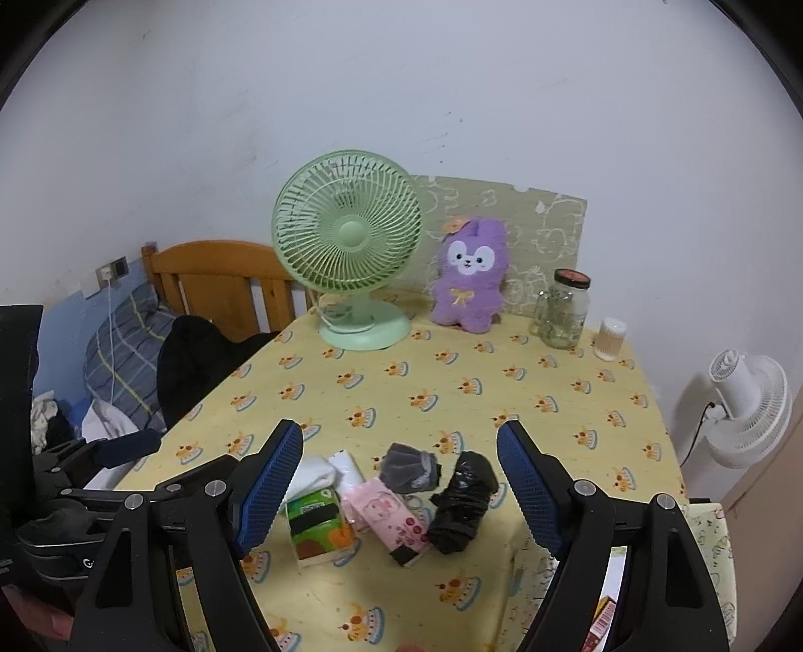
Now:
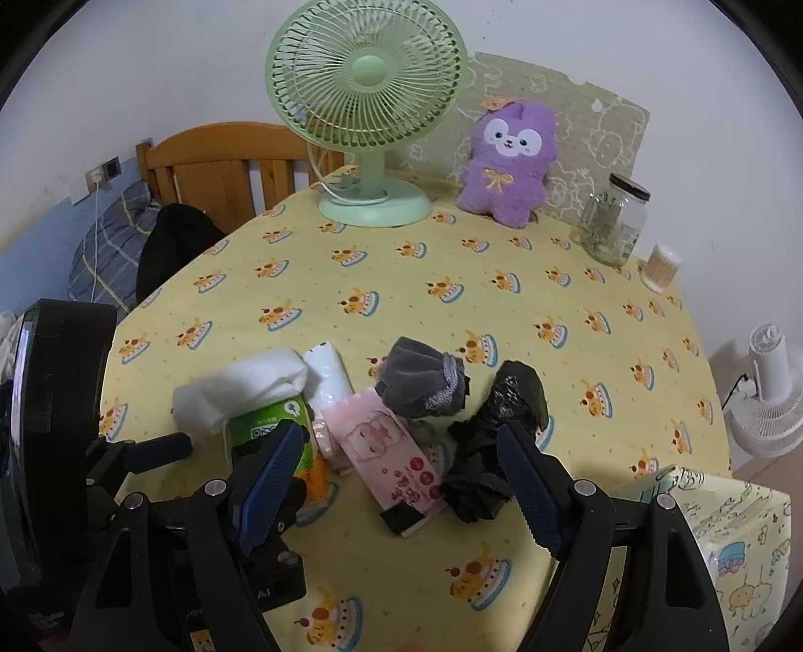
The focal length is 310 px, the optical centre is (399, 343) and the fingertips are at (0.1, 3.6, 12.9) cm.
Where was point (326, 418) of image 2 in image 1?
[349, 498]
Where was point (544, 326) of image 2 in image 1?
[500, 417]
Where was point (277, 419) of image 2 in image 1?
[317, 500]
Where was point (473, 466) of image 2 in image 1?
[445, 518]
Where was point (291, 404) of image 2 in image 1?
[325, 491]
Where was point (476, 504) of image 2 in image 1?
[449, 541]
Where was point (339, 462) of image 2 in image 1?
[360, 525]
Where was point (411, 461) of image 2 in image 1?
[406, 520]
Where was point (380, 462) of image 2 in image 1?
[386, 522]
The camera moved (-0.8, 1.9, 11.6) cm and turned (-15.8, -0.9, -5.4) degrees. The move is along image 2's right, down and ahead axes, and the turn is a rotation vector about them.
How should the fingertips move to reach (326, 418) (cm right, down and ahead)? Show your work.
Match in image 1: (349, 498)
Lens distortion: too large to triangulate
Estimated depth: about 18.7 cm
Right of the camera: about -4.5 cm
Down from the camera: about 4.7 cm
Offset = (right, down, depth) - fingertips = (-4.5, 4.7, 18.7) - (0.1, 3.6, 12.9) = (-4.6, 1.1, 5.8) cm
Between the fingers? no
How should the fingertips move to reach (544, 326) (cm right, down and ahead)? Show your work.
Match in image 1: (500, 417)
Lens distortion: too large to triangulate
Estimated depth: about 28.4 cm
Right of the camera: about 14.5 cm
Down from the camera: about -1.7 cm
Offset = (right, down, depth) - fingertips = (14.5, -1.7, 28.4) - (0.1, 3.6, 12.9) = (14.4, -5.3, 15.5) cm
Between the fingers? no
